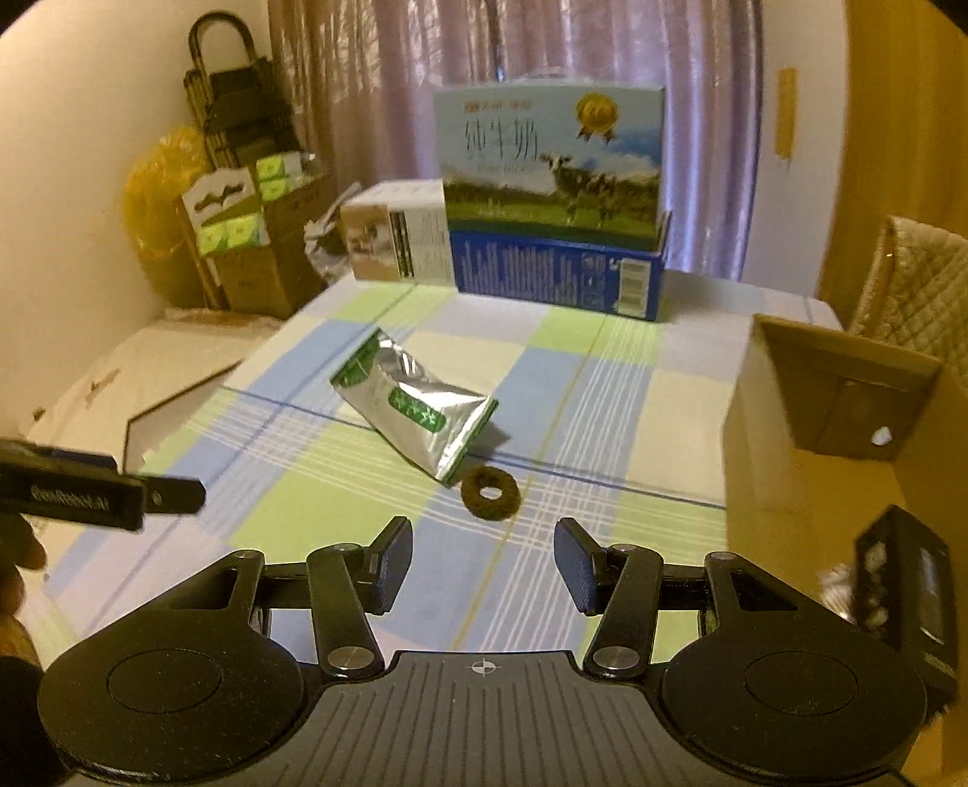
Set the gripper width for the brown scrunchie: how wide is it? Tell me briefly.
Approximately 46 millimeters.
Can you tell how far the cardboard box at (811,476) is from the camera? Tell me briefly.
Roughly 328 millimeters from the viewpoint.
